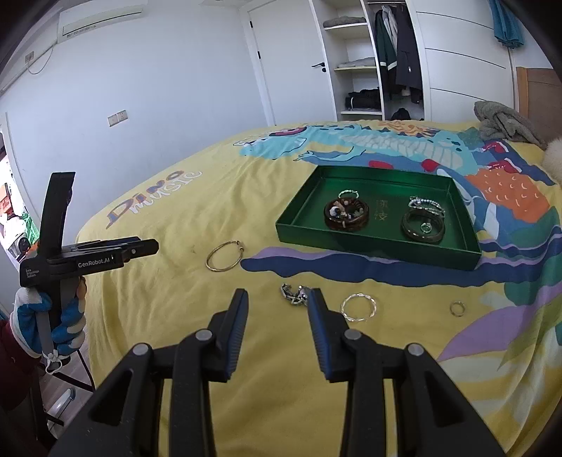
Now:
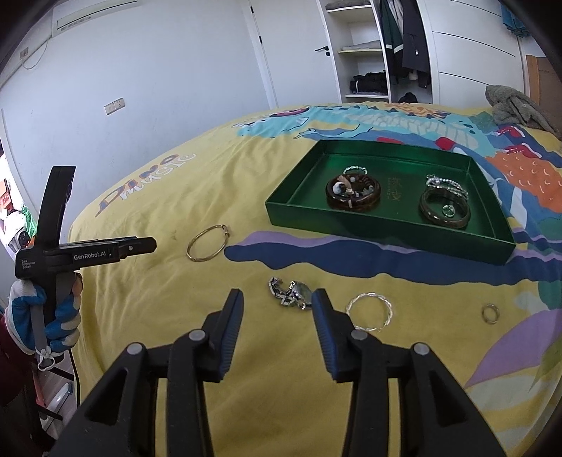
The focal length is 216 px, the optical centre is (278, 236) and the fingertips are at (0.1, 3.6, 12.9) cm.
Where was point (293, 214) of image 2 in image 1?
[298, 233]
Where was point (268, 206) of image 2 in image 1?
[278, 227]
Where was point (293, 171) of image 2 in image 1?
[297, 196]
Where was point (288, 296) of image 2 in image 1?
[297, 297]
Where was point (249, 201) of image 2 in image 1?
[258, 221]
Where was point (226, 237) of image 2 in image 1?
[241, 252]
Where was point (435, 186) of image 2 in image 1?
[415, 207]
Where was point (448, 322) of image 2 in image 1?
[421, 315]
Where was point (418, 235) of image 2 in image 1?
[399, 249]
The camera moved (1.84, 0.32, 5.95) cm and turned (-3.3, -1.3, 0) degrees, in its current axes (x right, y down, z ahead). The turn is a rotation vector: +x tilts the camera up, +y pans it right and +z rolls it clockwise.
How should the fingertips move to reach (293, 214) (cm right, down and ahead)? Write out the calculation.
In image 1: (298, 233)
Lens distortion: small
With the camera's turn undone = (298, 233) rotated by (3.3, 1.3, 0) degrees = (303, 221)
Disparity in x = 303 − 293 = 10 px
Pixels from centre = 303 − 278 = 25 px
Depth = (focal length × move right − pixels from centre × move ahead) / disparity = (216 × 1.84 − 25 × 5.95) / 10 = (397.44 − 148.75) / 10 = 248.69 / 10 = 24.9 cm
Right of the camera = (x − centre x) × depth / focal length = (293 − 278) × 24.9 / 216 = 1.7 cm
Down from the camera = (y − centre y) × depth / focal length = (214 − 236) × 24.9 / 216 = -2.5 cm
Offset = (right, down, depth) − fingertips = (1.7, -2.5, 24.9) − (0.1, 3.6, 12.9) = (1.6, -6.1, 12.0) cm
Would closing now pinch that exact spot? no
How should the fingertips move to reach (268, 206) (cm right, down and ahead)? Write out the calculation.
In image 1: (278, 227)
Lens distortion: small
With the camera's turn undone = (278, 227) rotated by (3.3, 1.3, 0) degrees = (283, 214)
Disparity in x = 283 − 268 = 15 px
Pixels from centre = 283 − 278 = 5 px
Depth = (focal length × move right − pixels from centre × move ahead) / disparity = (216 × 1.84 − 5 × 5.95) / 15 = (397.44 − 29.75) / 15 = 367.69 / 15 = 24.5 cm
Right of the camera ≈ -1.0 cm
Down from the camera ≈ -3.5 cm
Offset = (right, down, depth) − fingertips = (-1.0, -3.5, 24.5) − (0.1, 3.6, 12.9) = (-1.1, -7.1, 11.6) cm
Would closing now pinch that exact spot? no
